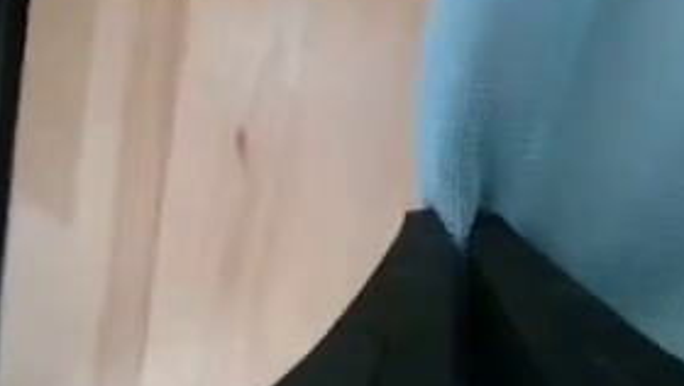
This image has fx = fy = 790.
### Say the depth of the spot at [108, 182]. Give it in inches. Roughly is fine. Use a full sentence.
The estimated depth of the spot at [108, 182] from the camera is 10 inches.

### Pick the nearer of the spot at [475, 184] and the spot at [52, 186]. Use a full sentence.
In this photo, of the spot at [475, 184] and the spot at [52, 186], the one closer to the camera is the spot at [475, 184].

### Is the spot at [291, 42] less than 10 inches out from the lens?
yes

### What depth does the camera see the spot at [414, 247] at? Give it in inches. Roughly is fine. Use a full sentence.
The distance between the lens and the spot at [414, 247] is 4 inches.

